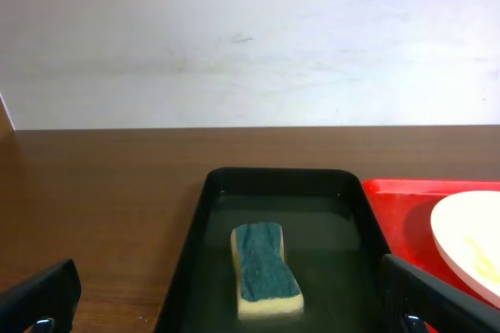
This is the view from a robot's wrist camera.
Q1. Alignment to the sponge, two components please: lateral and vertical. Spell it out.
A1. three centimetres to the right and thirteen centimetres down

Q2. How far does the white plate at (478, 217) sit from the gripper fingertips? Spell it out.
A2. thirty-eight centimetres

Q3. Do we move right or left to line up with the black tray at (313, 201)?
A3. right

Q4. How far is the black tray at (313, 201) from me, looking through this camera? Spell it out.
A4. thirty-nine centimetres

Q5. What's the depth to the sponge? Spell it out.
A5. twenty-five centimetres

